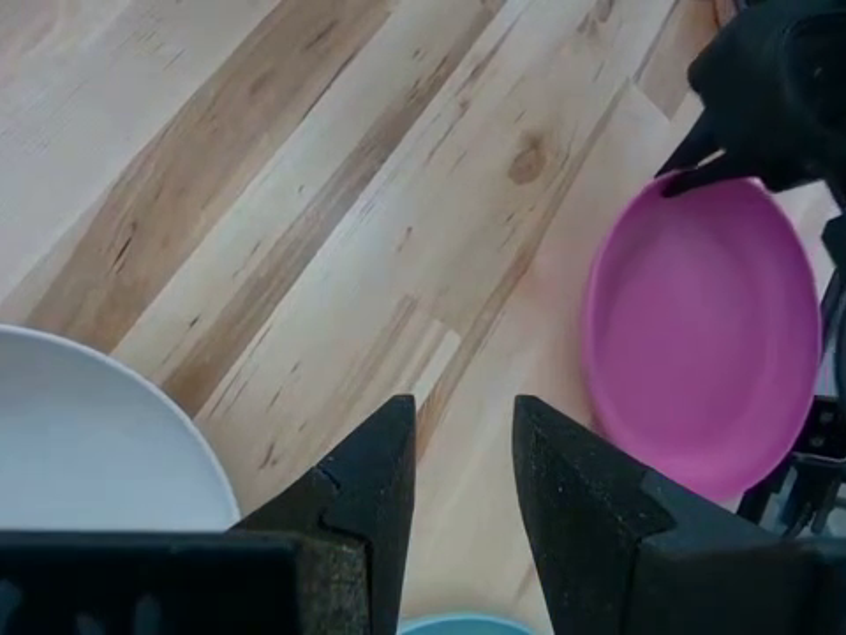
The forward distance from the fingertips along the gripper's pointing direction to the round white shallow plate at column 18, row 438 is 3.9 inches.
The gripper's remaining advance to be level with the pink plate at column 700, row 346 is 9.7 inches.
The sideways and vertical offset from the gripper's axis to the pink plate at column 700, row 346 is 6.7 inches right and 3.4 inches down.
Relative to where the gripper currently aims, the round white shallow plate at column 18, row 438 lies 6.7 inches left and 2.6 inches down.
